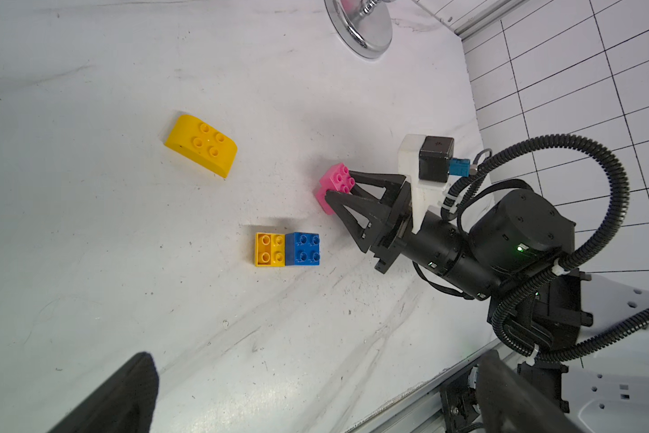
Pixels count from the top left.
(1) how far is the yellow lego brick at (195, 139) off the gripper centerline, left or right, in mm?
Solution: Roughly 115 mm left for the yellow lego brick at (195, 139).
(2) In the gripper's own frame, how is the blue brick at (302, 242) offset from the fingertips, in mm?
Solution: Measured from the fingertips in the gripper's own frame, the blue brick at (302, 242) lies 16 mm left, 91 mm down and 196 mm forward.
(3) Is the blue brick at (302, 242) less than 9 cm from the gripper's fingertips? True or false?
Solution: false
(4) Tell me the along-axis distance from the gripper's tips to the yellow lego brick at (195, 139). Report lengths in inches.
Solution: Looks like 8.3 in.
